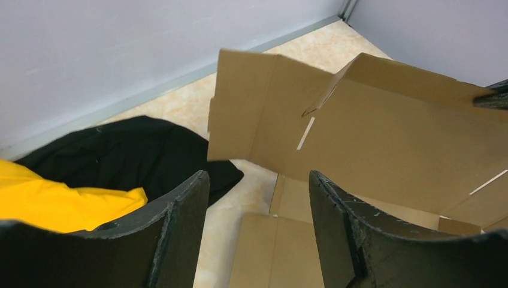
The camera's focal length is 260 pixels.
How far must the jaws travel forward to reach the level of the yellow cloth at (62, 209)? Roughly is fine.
Estimated 5 centimetres.
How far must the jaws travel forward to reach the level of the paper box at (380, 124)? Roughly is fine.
Estimated 13 centimetres.
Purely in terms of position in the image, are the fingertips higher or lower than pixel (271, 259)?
The fingertips are higher in the image.
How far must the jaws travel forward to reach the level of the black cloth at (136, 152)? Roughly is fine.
Estimated 15 centimetres.
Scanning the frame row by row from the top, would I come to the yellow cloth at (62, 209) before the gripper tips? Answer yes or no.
No.
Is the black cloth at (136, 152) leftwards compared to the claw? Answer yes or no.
yes
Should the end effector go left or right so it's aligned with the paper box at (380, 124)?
It's right for the paper box at (380, 124).
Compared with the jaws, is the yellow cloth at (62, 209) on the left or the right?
I'm going with left.
